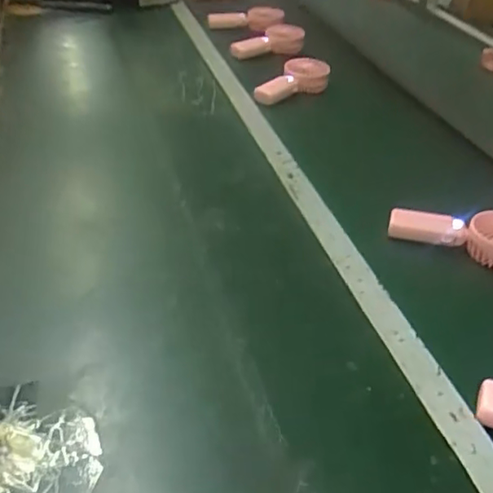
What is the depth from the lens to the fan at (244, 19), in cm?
139.1
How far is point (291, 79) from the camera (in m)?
1.085
